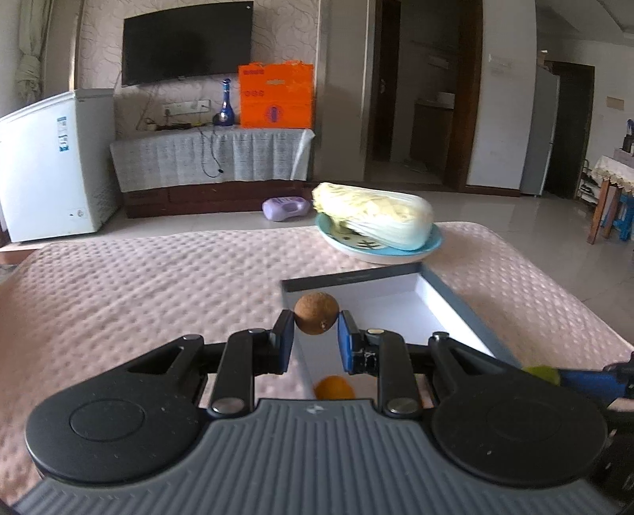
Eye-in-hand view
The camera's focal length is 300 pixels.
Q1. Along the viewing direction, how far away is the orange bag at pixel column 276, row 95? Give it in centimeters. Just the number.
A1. 144.4

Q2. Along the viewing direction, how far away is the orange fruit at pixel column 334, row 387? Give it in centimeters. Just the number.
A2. 20.0

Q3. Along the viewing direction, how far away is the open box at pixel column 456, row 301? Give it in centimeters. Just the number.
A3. 28.0

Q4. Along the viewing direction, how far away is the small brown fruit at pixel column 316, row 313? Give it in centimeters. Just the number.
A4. 15.3

